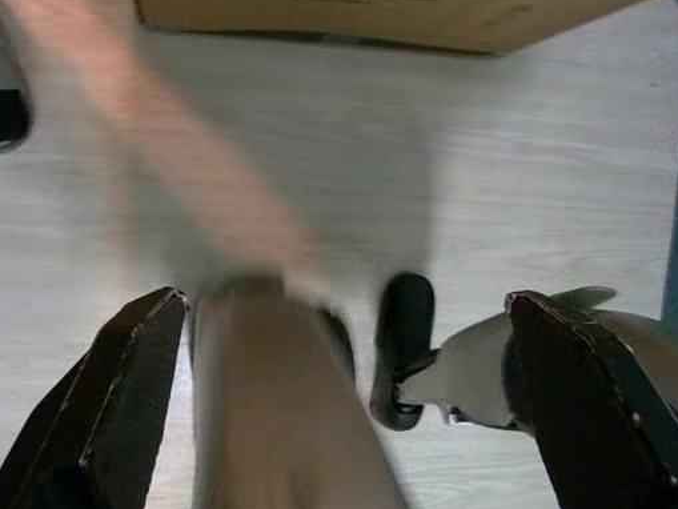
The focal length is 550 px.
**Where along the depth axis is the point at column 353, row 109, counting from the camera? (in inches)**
around 23.7 inches

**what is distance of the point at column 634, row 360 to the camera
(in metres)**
around 0.084 metres

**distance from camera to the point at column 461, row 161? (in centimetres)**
around 62.4 centimetres

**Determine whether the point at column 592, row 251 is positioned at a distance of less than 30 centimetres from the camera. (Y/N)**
N

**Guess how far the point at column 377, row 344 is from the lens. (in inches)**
around 24.3 inches

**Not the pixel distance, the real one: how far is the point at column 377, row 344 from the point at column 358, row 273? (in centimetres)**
around 8.3 centimetres

